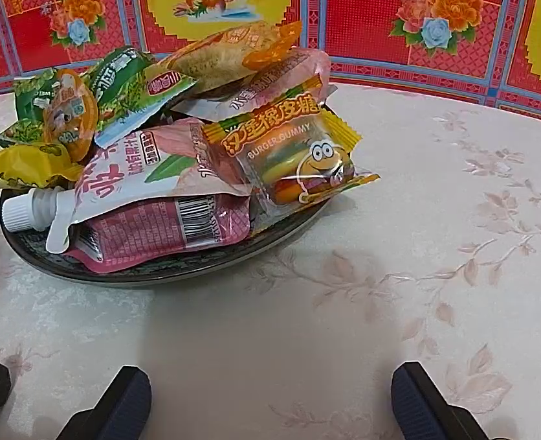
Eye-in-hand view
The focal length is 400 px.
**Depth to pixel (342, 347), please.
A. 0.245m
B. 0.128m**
B. 0.128m

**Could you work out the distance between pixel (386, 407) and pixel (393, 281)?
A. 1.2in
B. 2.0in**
B. 2.0in

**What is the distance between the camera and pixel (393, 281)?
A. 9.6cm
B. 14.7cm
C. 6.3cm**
B. 14.7cm

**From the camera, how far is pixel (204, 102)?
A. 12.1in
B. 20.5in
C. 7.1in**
C. 7.1in

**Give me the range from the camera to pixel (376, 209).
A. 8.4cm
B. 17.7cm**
B. 17.7cm

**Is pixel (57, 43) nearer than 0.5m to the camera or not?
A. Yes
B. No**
A. Yes

